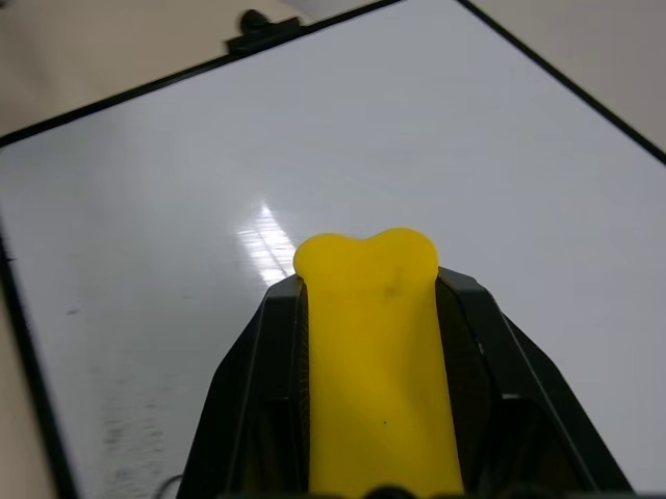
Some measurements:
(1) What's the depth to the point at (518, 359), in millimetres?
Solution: It's 65 mm away.
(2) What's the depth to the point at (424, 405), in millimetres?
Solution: It's 80 mm away.
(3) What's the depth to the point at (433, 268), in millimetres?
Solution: It's 96 mm away.
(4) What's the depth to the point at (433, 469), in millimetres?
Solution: It's 74 mm away.
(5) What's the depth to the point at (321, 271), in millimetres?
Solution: It's 95 mm away.
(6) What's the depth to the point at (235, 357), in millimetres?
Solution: It's 68 mm away.
